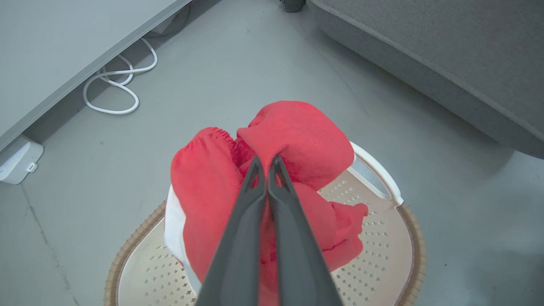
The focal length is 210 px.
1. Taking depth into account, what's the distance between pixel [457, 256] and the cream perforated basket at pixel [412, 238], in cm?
21.6 centimeters
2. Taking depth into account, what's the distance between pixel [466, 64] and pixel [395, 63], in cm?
11.0 centimeters
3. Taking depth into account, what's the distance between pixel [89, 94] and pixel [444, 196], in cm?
77.3 centimeters
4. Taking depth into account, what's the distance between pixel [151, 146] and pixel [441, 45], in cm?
52.3 centimeters
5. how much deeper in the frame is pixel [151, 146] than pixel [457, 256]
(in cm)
9.6 centimeters
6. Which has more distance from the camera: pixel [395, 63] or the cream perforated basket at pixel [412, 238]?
Pixel [395, 63]
